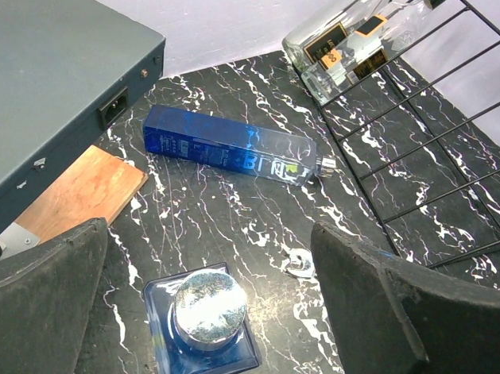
How far forward of the tool tip is the wooden board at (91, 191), along the tool axis? Answer: 246 mm
Looking at this frame, how far are the fingertips from the blue bottle at (195, 300)? Answer: 36 mm
Is the gripper more to the left than the wooden board is? (Y/N) Answer: N
